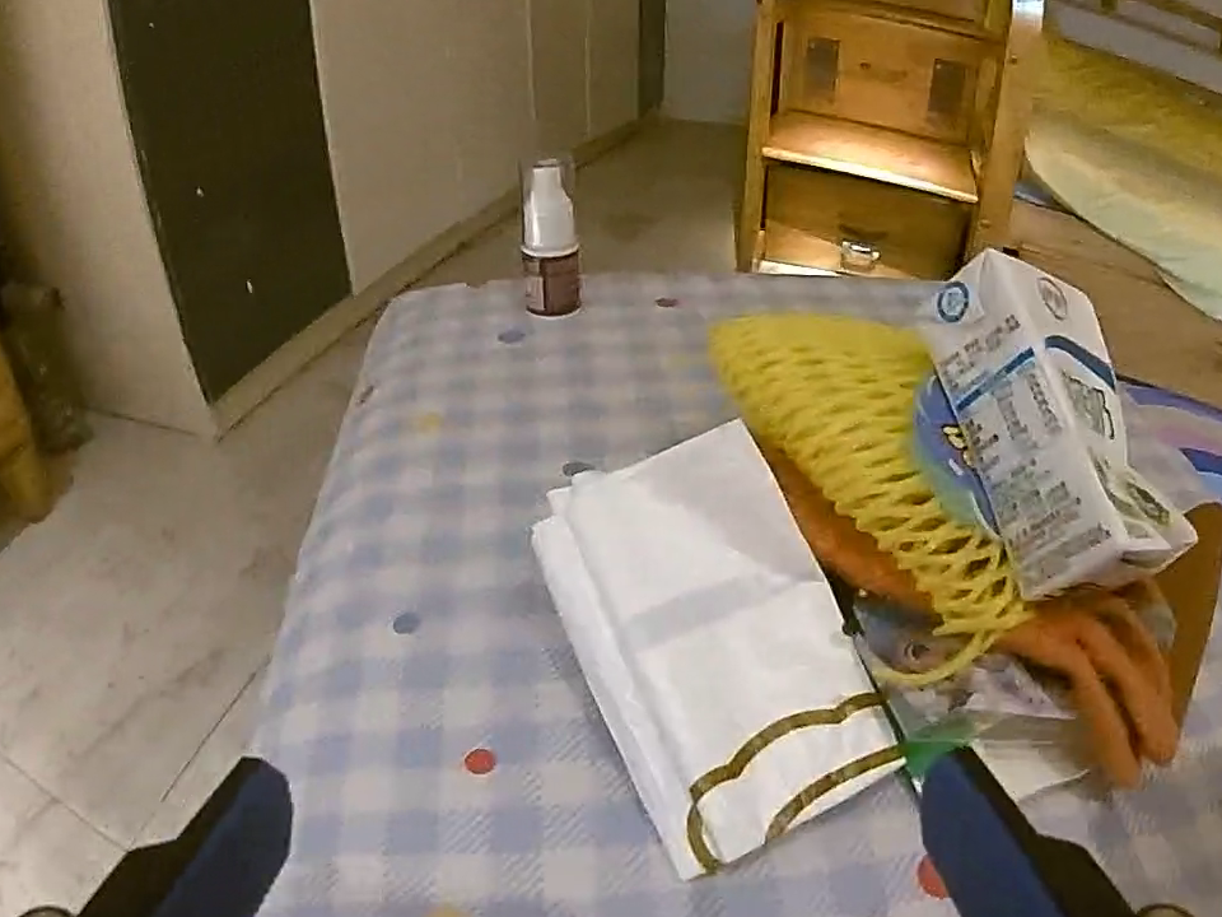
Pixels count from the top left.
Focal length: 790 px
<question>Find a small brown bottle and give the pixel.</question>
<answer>(547, 241)</answer>
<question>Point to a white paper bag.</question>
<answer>(710, 636)</answer>
